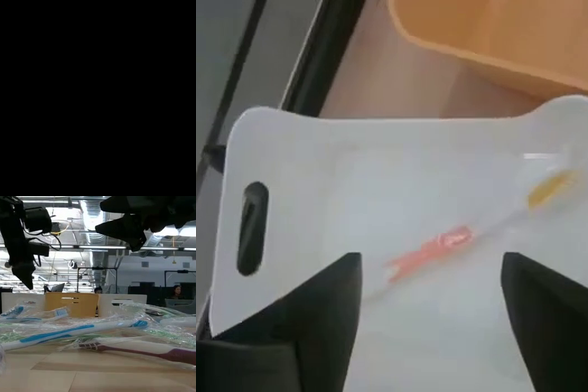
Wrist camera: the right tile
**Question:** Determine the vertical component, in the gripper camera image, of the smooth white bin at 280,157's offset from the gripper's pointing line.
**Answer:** Nudge it 0.9 centimetres up.

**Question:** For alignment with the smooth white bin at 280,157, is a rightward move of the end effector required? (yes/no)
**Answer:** no

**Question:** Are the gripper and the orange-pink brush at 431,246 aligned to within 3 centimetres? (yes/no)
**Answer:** no

